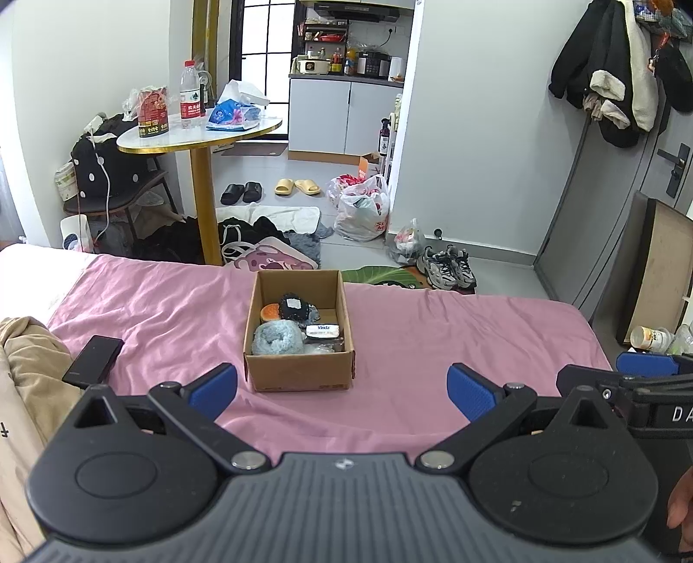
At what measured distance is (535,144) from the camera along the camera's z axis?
3.876 feet

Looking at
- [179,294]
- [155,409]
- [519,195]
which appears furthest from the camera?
[519,195]

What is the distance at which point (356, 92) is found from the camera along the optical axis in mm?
2087

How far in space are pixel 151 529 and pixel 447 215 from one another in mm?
1598

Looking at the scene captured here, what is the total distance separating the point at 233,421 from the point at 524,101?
1.528 metres

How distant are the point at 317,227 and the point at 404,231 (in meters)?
0.464

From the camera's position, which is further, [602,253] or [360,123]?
[360,123]

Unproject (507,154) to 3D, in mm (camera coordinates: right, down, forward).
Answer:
(753, -619, 1243)

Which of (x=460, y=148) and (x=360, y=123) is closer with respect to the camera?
(x=460, y=148)

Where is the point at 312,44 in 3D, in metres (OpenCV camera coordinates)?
(-0.258, -2.067, 2.132)

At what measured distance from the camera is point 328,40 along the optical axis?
81.65 inches

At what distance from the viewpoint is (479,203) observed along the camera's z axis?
142.5 cm

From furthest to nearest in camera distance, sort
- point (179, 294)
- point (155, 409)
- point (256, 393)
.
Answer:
point (179, 294) > point (256, 393) > point (155, 409)

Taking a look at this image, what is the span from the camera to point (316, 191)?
6.416 feet

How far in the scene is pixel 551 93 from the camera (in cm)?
100.8

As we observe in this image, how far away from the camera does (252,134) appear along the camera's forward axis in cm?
74.1

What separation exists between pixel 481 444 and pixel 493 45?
147.0cm

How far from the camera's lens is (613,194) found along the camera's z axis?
94.0cm

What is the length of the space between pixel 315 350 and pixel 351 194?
1194 millimetres

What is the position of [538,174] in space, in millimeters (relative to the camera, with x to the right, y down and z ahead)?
(941, -553, 1274)

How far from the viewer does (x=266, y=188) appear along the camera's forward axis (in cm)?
203.7

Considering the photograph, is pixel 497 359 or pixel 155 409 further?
pixel 497 359

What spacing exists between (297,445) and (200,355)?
233 millimetres
